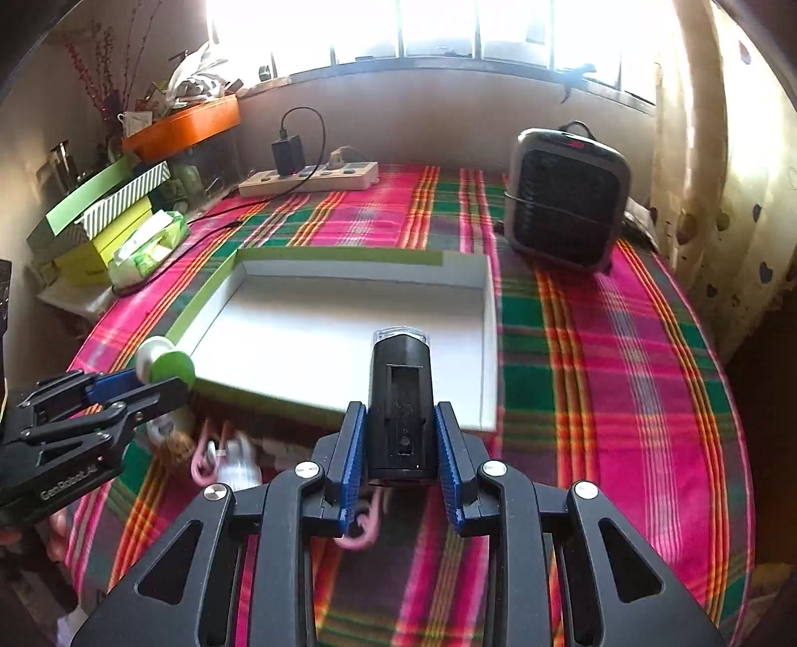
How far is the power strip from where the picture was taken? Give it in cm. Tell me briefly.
Roughly 43.6 cm from the viewpoint.

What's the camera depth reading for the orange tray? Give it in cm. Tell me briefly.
Estimated at 35.5 cm.

